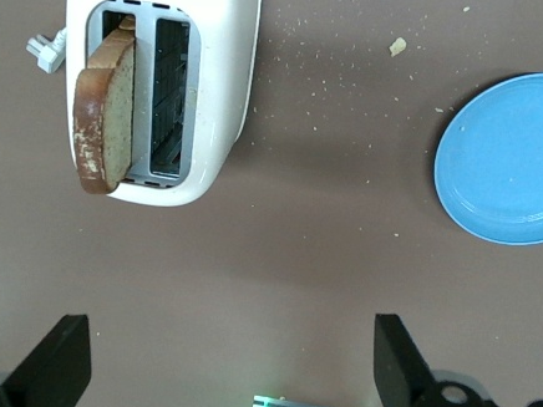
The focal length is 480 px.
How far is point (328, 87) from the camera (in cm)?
52.4
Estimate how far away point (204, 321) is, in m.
0.660
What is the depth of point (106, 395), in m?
0.732
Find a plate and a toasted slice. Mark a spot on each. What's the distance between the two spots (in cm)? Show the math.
Plate: at (532, 158), depth ≈ 52.4 cm
Toasted slice: at (103, 87), depth ≈ 31.1 cm
Difference across the image ≈ 40.0 cm
Depth difference = 52.4 − 31.1 = 21.3 cm
Distance = √(difference across the image² + depth difference²) = √(40.0² + 21.3²) = 45.3 cm
